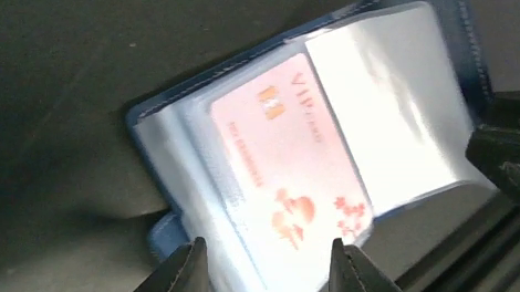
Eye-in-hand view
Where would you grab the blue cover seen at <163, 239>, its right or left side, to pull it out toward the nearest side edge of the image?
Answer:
Left
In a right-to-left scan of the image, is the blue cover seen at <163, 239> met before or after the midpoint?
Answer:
After
